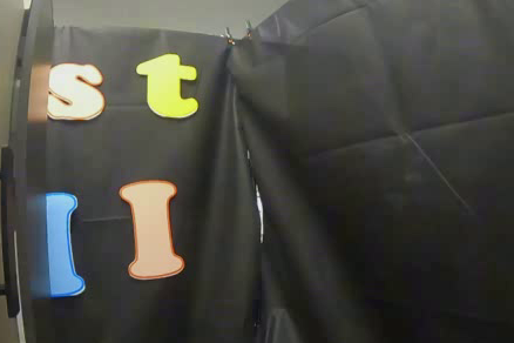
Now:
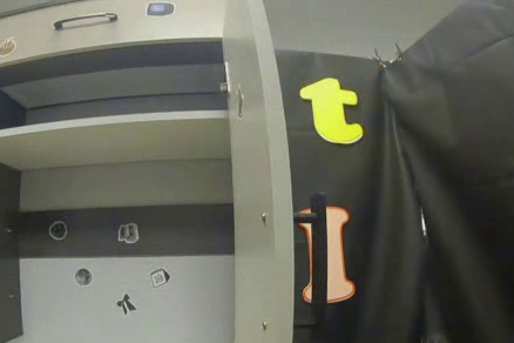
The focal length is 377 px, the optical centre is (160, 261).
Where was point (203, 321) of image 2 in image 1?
hidden
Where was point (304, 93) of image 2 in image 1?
[140, 69]
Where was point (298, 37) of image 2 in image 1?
[146, 13]
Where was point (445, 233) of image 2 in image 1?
[279, 205]
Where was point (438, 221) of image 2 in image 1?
[272, 193]
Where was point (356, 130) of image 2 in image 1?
[190, 105]
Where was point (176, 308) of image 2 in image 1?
out of view
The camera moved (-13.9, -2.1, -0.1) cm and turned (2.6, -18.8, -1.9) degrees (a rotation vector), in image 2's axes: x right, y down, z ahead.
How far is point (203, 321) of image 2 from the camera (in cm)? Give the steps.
Match in image 1: hidden, so can't triangulate
Estimated depth ≈ 69.8 cm
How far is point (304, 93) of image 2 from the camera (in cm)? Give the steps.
Match in image 1: (140, 69)
Lens distortion: too large to triangulate
Estimated depth ≈ 91.0 cm
